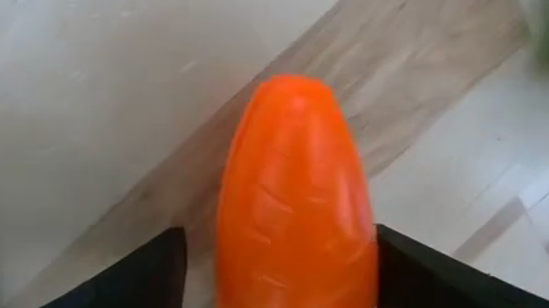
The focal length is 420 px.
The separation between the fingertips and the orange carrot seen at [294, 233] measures 31 millimetres.
